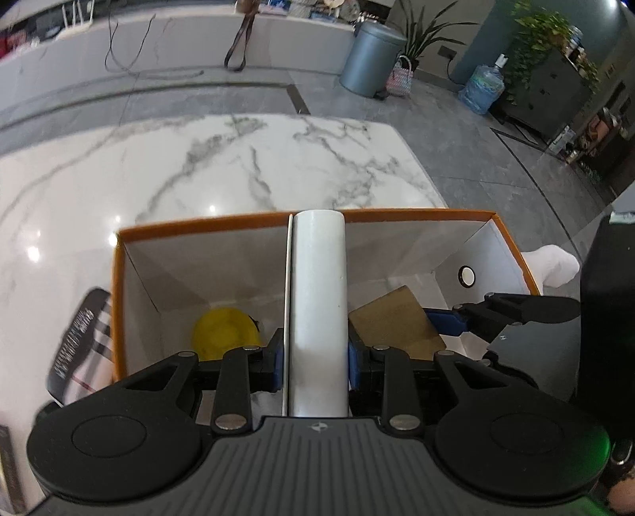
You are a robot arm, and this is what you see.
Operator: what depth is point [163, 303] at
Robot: About 8 inches.
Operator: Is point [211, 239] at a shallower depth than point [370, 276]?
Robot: Yes.
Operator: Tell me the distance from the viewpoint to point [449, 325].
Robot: Somewhere near 7 inches.
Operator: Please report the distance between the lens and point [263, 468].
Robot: Depth: 2 inches.
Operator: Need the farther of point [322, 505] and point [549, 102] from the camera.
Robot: That would be point [549, 102].
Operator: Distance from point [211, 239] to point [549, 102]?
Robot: About 125 inches apart.
